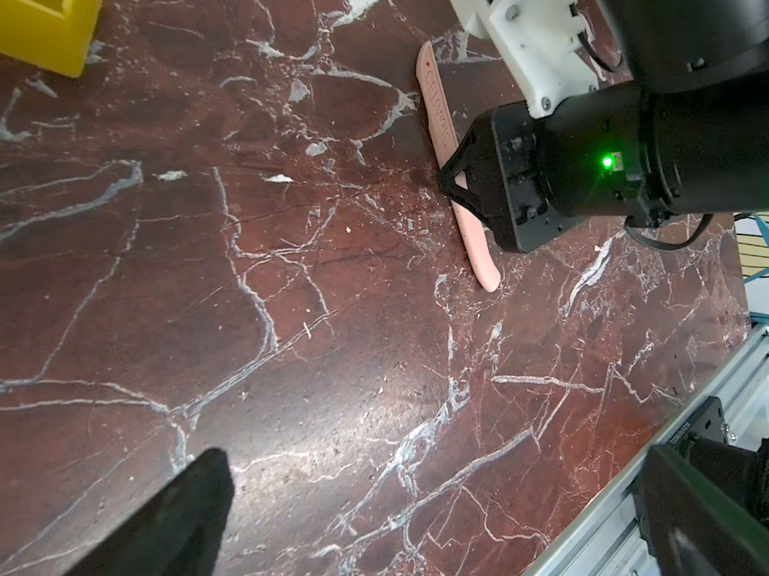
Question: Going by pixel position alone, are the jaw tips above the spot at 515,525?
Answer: Yes.

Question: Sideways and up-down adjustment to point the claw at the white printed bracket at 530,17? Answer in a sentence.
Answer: Shift 0.048 m right and 0.081 m up.

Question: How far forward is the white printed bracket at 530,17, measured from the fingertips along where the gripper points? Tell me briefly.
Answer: Approx. 0.165 m.

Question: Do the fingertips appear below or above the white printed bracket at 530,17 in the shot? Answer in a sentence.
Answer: The fingertips appear below the white printed bracket at 530,17 in the shot.

